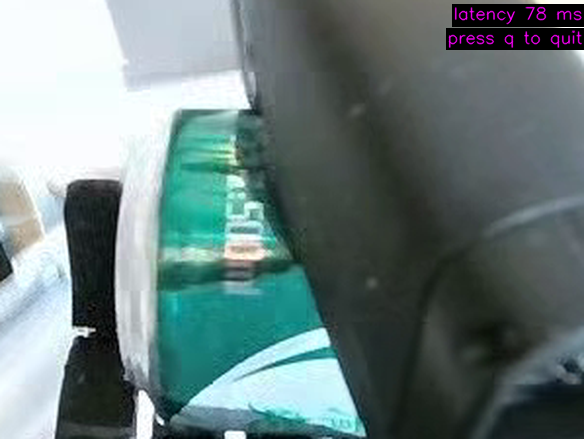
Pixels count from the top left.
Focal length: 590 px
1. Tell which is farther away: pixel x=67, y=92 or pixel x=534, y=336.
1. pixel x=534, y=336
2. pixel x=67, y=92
2.
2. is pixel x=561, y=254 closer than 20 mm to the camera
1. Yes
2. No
2.
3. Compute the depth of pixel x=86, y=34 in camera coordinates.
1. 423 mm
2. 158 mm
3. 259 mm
3.
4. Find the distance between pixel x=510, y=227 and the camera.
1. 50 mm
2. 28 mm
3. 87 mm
1.
